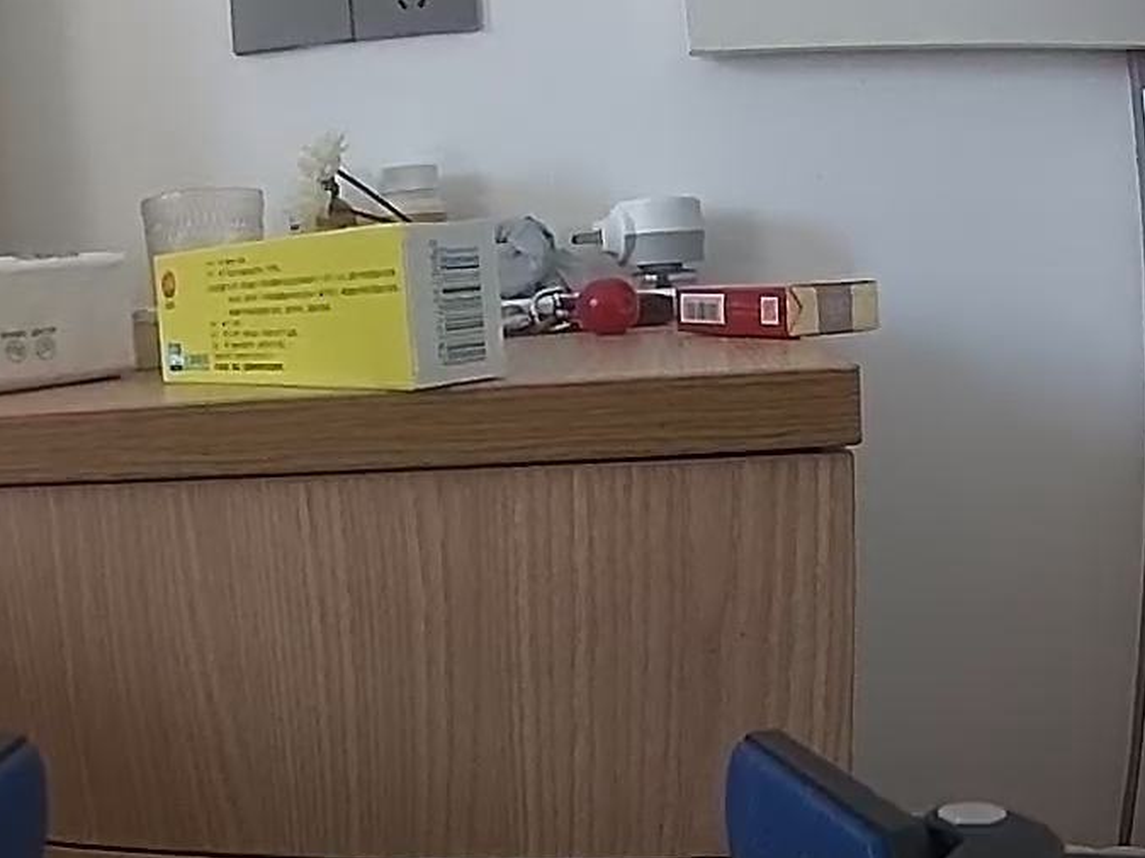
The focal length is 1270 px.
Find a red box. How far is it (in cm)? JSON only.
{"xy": [772, 308], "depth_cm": 50.6}
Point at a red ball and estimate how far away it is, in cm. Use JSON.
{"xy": [602, 303], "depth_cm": 61.4}
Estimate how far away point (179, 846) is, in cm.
44.9
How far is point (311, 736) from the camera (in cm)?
43.2
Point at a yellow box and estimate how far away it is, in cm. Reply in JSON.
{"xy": [325, 308], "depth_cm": 41.8}
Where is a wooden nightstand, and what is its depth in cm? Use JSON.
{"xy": [367, 656], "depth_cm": 42.4}
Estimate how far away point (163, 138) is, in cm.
86.8
